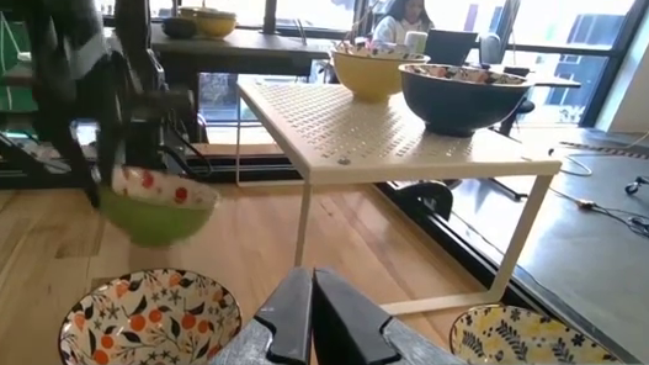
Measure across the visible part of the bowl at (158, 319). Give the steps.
Real size ≈ 12.1 cm
Edges: (64, 319), (240, 317)
Apparent size = √((240 − 64)² + (319 − 317)²) = 176 px
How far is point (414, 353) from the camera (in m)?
0.062
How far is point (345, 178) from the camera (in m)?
0.291
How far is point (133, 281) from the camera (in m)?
0.319
